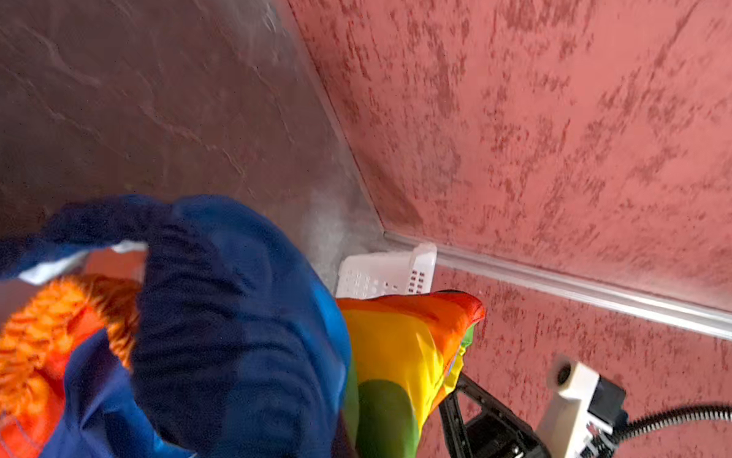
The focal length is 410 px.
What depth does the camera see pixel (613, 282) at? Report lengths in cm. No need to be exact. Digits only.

79

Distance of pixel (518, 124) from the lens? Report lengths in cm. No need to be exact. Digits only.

43

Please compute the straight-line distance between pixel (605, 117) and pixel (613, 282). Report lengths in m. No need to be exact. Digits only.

0.50

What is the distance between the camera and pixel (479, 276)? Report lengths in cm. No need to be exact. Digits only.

90

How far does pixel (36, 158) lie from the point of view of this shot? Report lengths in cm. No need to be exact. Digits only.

16

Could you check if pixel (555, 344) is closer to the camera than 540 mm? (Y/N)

N

